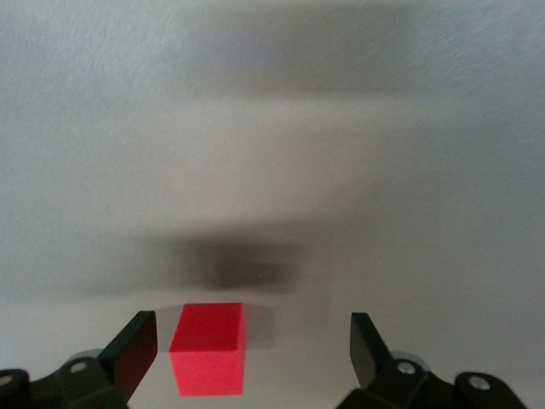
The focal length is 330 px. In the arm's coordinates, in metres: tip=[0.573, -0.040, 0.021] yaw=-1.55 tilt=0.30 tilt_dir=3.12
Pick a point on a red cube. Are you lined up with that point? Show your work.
Red cube: at (207, 354)
Spot straight below the gripper: (257, 302)
Error right in the picture ≈ -0.022 m
Error up in the picture ≈ -0.003 m
Picture right, in the arm's axes = (cos(yaw), sin(yaw)) = (cos(-1.55), sin(-1.55)) = (0.021, -1.000)
Picture up, in the arm's axes = (-sin(yaw), cos(yaw)) = (1.000, 0.021)
Move = error right · picture right + error up · picture up = -0.022 · (0.021, -1.000) + (-0.003) · (1.000, 0.021) = (-0.003, 0.022) m
Target = tip + move = (0.573, -0.040) + (-0.003, 0.022) = (0.570, -0.018) m
Distance to move = √((-0.003)² + 0.022²) = 0.022 m
Lined up (within 0.02 m)? 0.022 ≥ 0.02, so no
